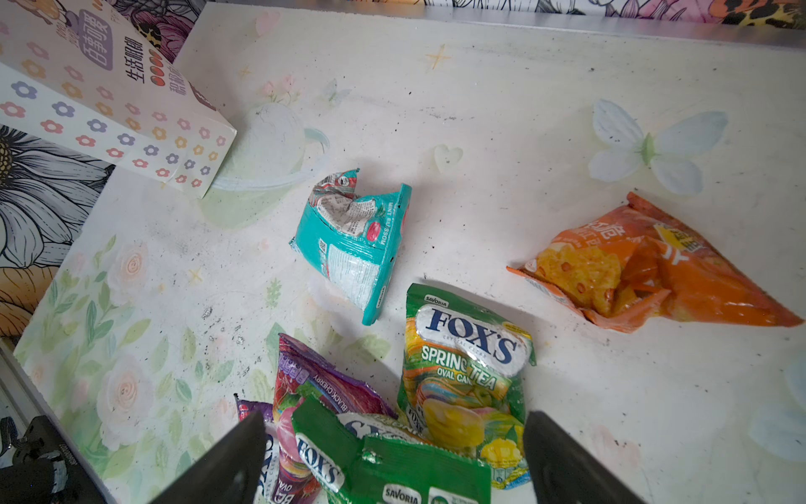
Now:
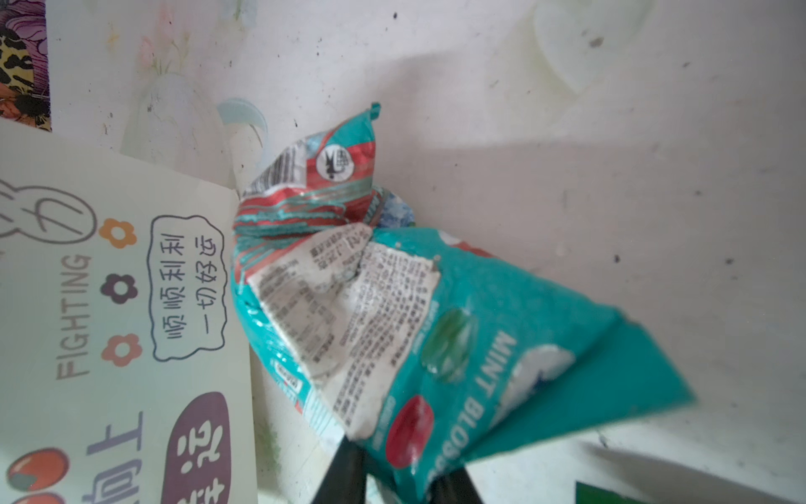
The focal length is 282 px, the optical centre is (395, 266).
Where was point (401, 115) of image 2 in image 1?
[388, 161]
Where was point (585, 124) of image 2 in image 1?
[440, 181]
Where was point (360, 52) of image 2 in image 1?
[380, 136]
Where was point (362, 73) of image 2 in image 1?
[378, 143]
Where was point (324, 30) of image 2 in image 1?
[368, 123]
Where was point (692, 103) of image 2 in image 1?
[463, 183]
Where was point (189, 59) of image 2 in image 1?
[295, 103]
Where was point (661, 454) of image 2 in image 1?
[439, 277]
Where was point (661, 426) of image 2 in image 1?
[440, 269]
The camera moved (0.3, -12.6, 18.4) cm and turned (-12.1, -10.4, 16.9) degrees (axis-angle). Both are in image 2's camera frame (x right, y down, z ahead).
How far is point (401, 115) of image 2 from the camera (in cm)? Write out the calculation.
In image 1: (388, 161)
Lens distortion: small, but non-square pixels can throw off triangulation
Depth ≈ 12.6 cm
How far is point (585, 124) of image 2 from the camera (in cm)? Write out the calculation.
In image 1: (440, 181)
Lens distortion: small
With the camera's turn undone = (440, 181) rotated by (12.1, 10.4, -16.9) degrees = (461, 87)
Disparity in x = 461 - 585 = -124 px
Pixels from centre = 461 - 395 = 66 px
Depth = (focal length × move right - pixels from centre × move ahead) / disparity = (282 × 0.3 - 66 × 18.4) / (-124) = (84.6 - 1214.4) / (-124) = -1129.8 / (-124) = 9.1 cm
